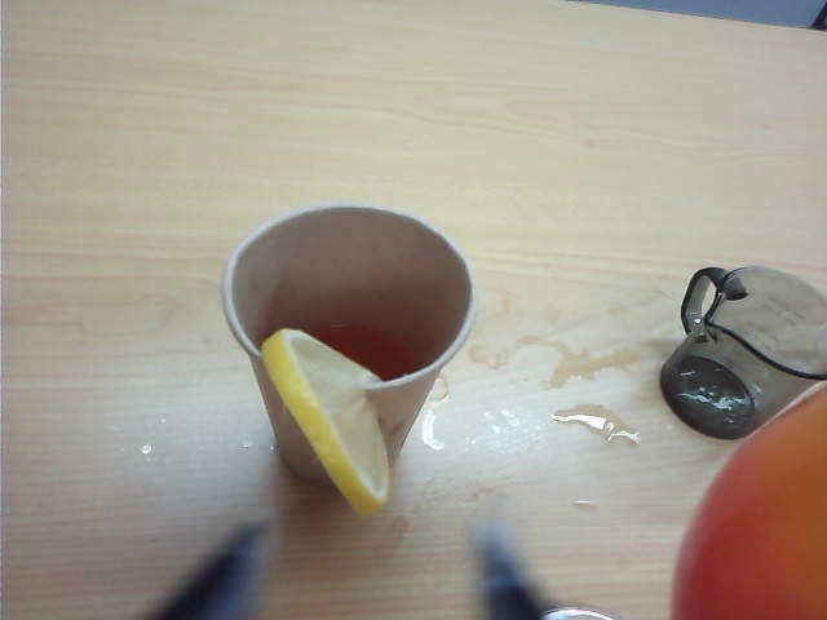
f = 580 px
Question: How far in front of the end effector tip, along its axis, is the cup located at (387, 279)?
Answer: 0.133 meters

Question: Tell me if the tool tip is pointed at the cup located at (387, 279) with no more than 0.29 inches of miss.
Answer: No

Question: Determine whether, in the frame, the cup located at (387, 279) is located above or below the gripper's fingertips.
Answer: Above

